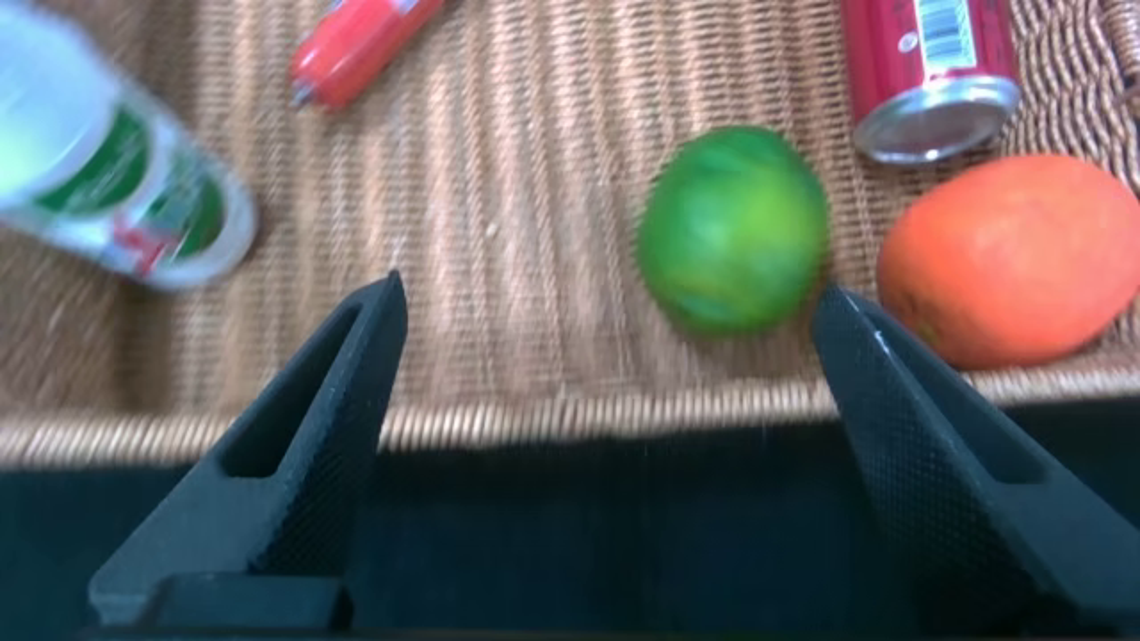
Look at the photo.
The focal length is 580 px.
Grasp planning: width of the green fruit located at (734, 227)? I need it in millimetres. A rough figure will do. 69 millimeters
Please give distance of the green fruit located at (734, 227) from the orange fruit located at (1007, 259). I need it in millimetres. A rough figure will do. 84 millimeters
